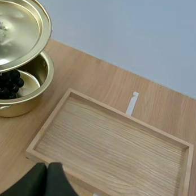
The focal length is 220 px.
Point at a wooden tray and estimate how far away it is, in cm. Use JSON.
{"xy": [108, 109], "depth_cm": 42.2}
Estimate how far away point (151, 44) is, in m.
0.455
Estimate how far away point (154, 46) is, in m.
0.457
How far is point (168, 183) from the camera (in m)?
0.366
